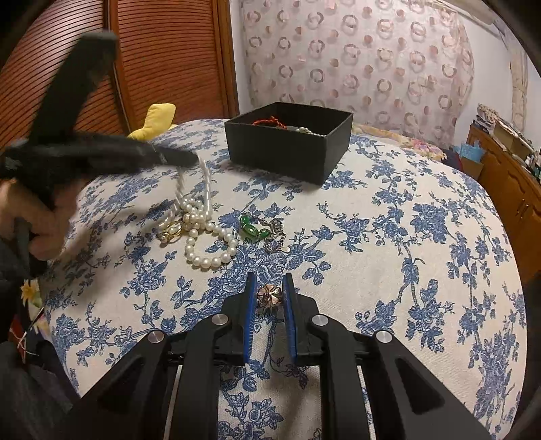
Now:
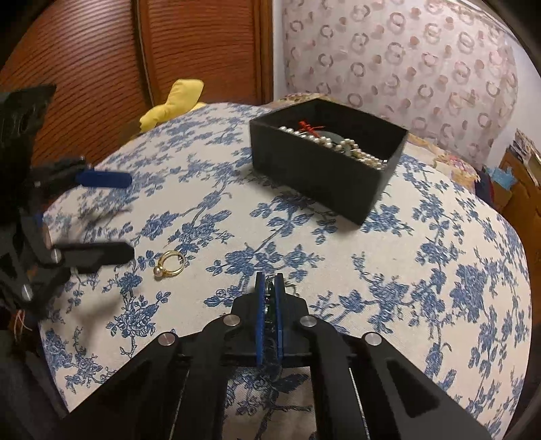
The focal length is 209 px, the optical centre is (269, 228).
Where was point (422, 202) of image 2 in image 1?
[374, 166]
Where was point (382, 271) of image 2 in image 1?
[344, 211]
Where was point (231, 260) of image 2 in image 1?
[223, 220]
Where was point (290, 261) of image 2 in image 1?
[268, 213]
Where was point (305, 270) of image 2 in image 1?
[281, 218]
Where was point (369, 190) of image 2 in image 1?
[319, 155]
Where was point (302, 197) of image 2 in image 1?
[272, 174]
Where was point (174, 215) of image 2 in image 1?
[172, 201]
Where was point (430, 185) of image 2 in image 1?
[381, 154]
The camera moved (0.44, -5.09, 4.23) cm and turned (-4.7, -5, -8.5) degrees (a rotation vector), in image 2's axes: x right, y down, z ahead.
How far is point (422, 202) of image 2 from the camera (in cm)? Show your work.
In image 1: (374, 166)
Lens distortion: too large to triangulate
Depth by eye: about 18.5 cm
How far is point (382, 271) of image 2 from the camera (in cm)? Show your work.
In image 1: (344, 211)
Lens distortion: too large to triangulate
Depth by eye: about 13.7 cm
